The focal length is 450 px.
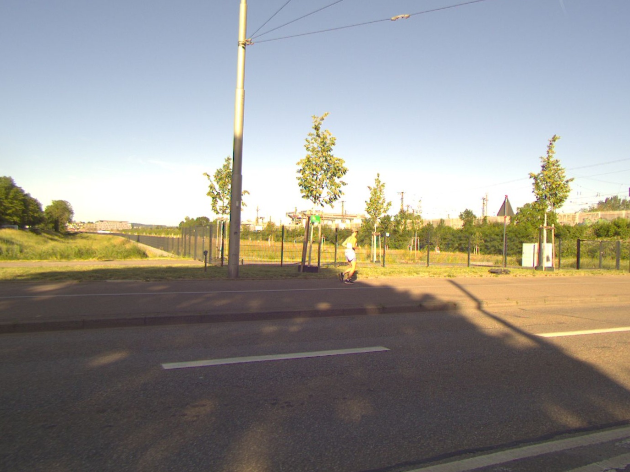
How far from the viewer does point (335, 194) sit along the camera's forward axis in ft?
54.0

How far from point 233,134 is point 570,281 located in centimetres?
1203

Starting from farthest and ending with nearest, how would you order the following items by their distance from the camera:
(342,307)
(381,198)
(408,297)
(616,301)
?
(381,198) > (616,301) > (408,297) > (342,307)

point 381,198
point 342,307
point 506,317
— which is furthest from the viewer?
point 381,198

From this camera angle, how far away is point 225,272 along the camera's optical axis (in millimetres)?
12961

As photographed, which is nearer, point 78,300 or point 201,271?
point 78,300

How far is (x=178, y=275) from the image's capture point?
1177cm

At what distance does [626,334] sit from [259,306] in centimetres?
620

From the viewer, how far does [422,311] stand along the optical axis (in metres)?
9.11

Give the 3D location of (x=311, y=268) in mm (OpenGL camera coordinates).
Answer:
(-133, -1007, -14707)

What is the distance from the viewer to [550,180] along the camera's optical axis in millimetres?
21021

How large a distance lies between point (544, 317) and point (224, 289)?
6571mm

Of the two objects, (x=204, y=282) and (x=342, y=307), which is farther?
(x=204, y=282)

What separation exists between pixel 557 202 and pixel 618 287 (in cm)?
732

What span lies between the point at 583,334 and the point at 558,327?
62 centimetres

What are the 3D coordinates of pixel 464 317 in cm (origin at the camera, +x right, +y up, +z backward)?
(281, -147, -867)

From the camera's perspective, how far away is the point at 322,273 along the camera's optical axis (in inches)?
560

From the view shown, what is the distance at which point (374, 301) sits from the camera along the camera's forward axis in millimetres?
10019

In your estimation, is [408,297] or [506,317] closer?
[506,317]

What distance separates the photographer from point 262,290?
1012 cm

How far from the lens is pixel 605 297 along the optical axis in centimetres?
1338

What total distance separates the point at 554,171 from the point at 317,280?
14.6 metres

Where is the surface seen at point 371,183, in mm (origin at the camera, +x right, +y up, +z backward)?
(3961, 3580, -32148)
